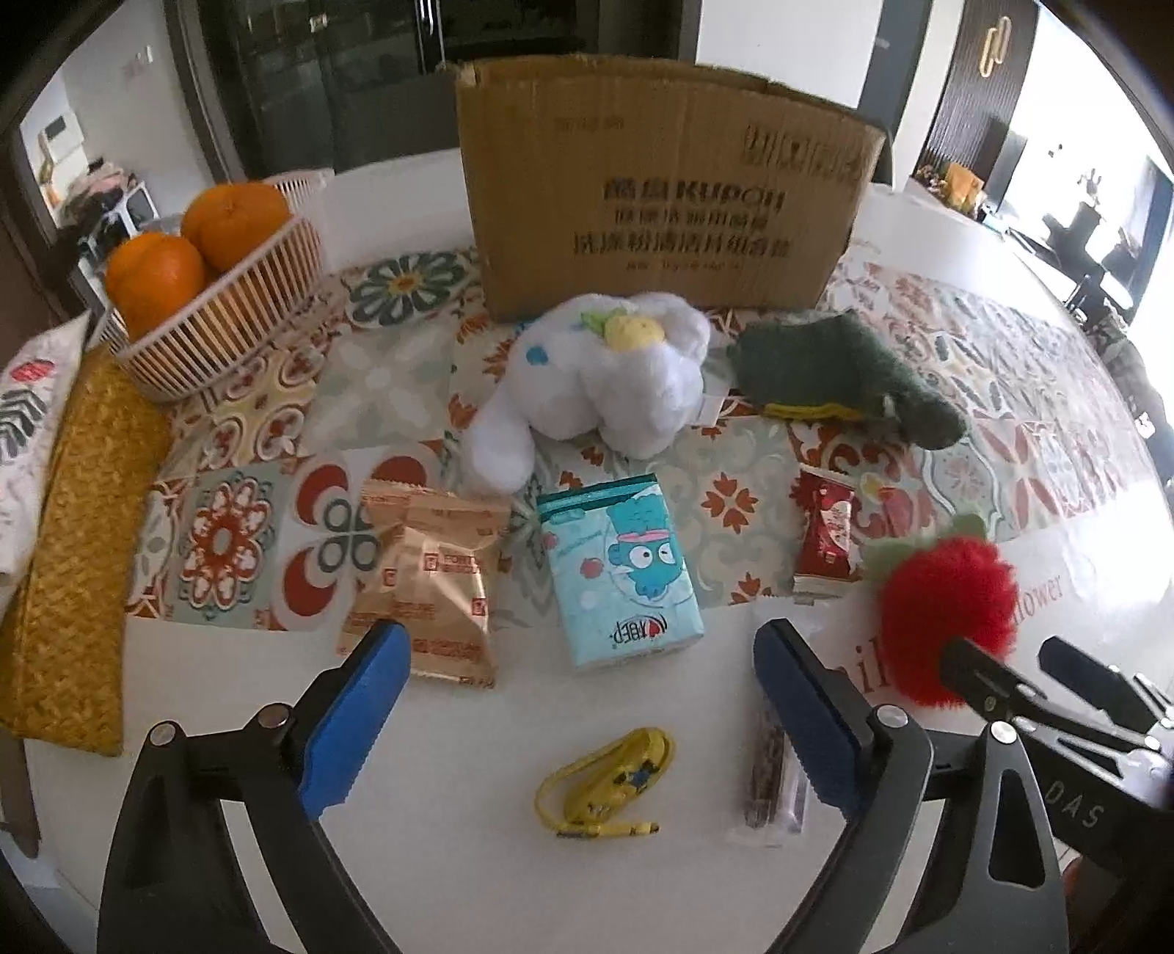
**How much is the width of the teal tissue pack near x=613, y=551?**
Somewhere near 2.0 inches.

